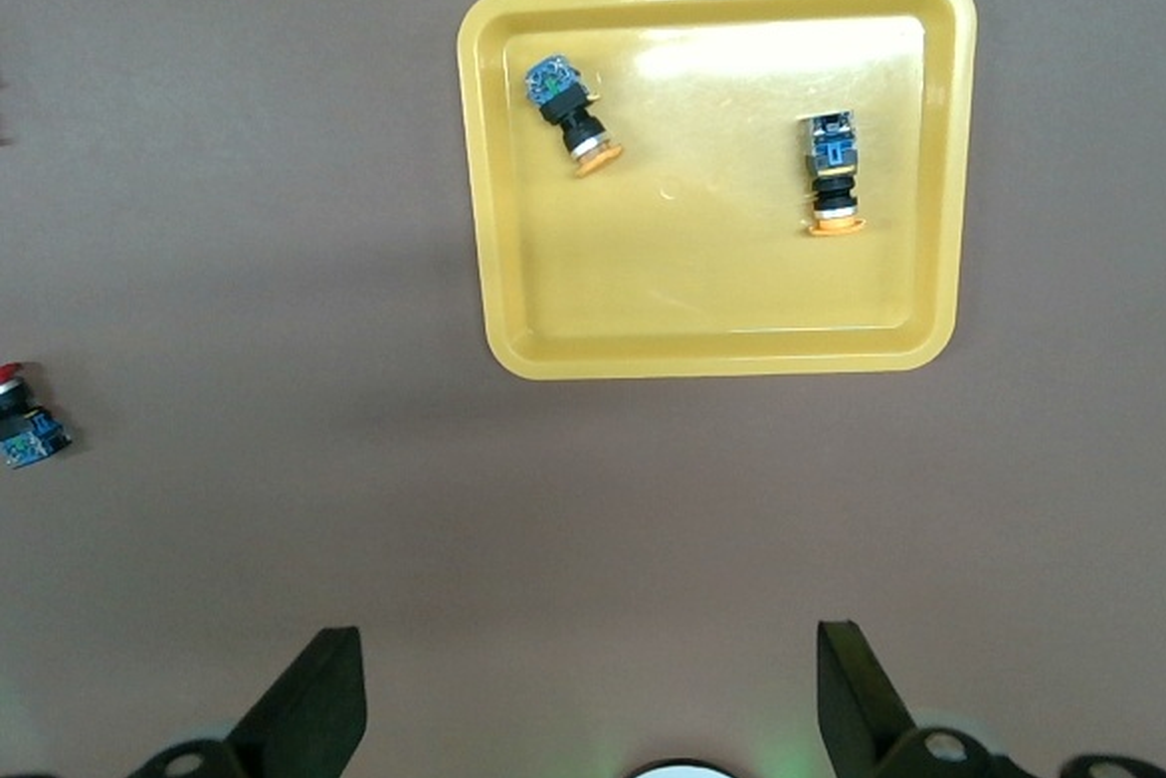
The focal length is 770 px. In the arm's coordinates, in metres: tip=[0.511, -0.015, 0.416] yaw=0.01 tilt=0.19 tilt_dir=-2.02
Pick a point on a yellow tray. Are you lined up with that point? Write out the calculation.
Yellow tray: pixel (669, 263)
Going straight down, the gripper lands at: (668, 279)
Error right in the picture ≈ 0.001 m
Error up in the picture ≈ 0.011 m
Picture right, in the arm's axes = (cos(yaw), sin(yaw)) = (cos(0.01), sin(0.01)) = (1.000, 0.010)
Picture up, in the arm's axes = (-sin(yaw), cos(yaw)) = (-0.010, 1.000)
Move = error right × picture right + error up × picture up = 0.001 × (1.000, 0.010) + 0.011 × (-0.010, 1.000) = (0.001, 0.011) m
Goal = tip + move = (0.511, -0.015) + (0.001, 0.011) = (0.512, -0.004) m
Distance to move = √(0.001² + 0.011²) = 0.011 m
Lined up (within 0.02 m)? 0.011 < 0.02, so yes
